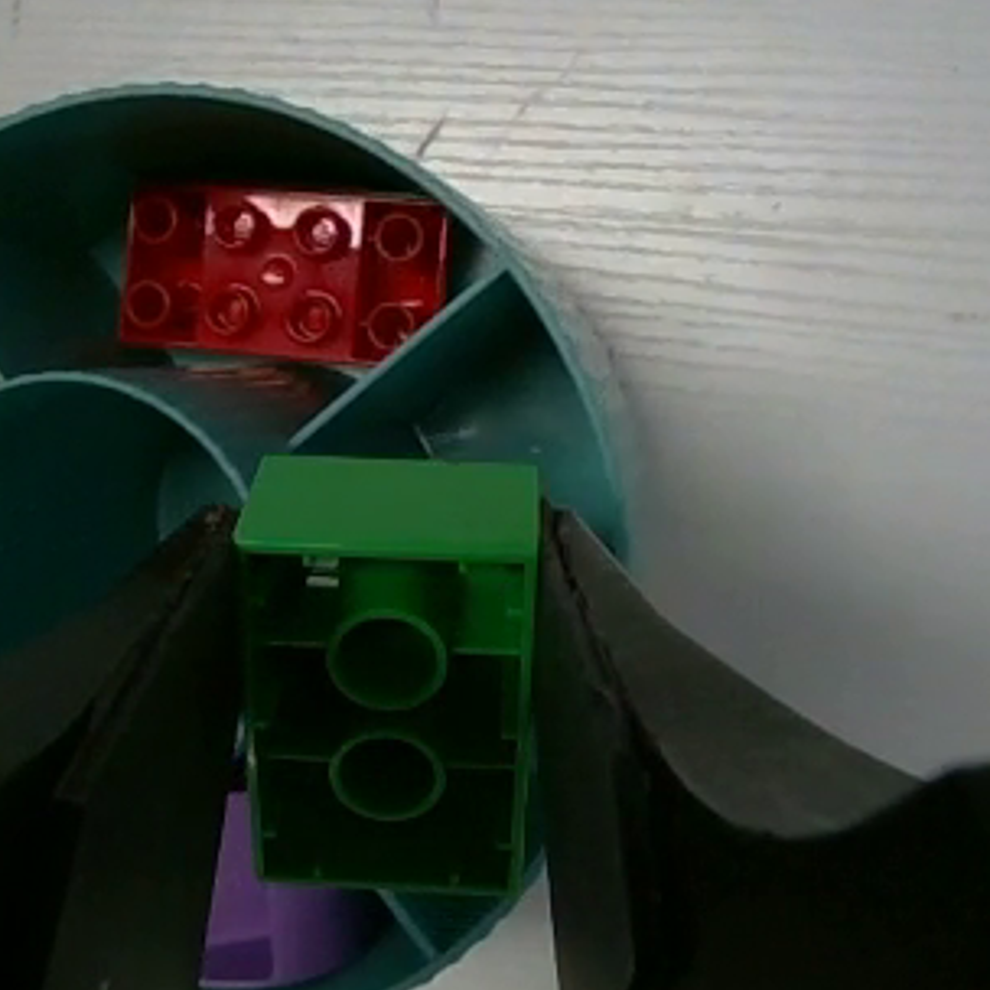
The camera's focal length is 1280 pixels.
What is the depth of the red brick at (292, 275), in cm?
25.4
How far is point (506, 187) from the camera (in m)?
0.278
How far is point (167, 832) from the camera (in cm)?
10.1
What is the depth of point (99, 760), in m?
0.081
